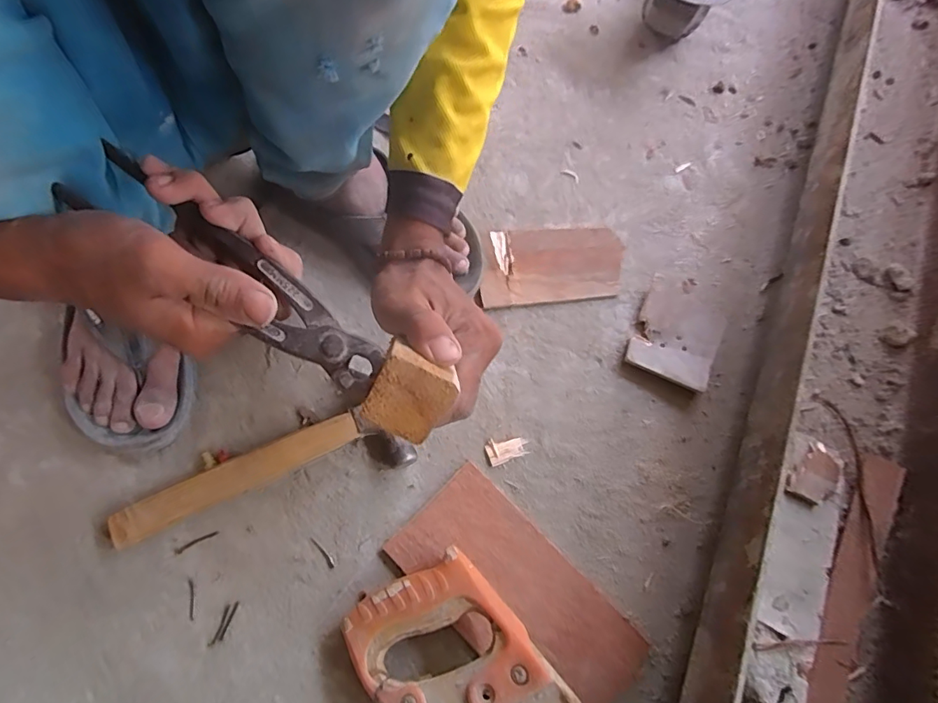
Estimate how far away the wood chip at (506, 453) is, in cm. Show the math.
Edges: (485, 454), (528, 450)
Real size: about 3.9 cm
Apparent size = sqrt((528 - 485)^2 + (454 - 450)^2) = 43 px
Focal length: about 500 px
Depth = focal length * real size / apparent size = 500 * 3.9 / 43 = 45.3 cm
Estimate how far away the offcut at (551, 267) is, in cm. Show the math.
Edges: (484, 270), (622, 260)
Real size: about 13.9 cm
Apparent size = sqrt((622 - 484)^2 + (270 - 260)^2) = 138 px
Depth = focal length * real size / apparent size = 500 * 13.9 / 138 = 50.4 cm
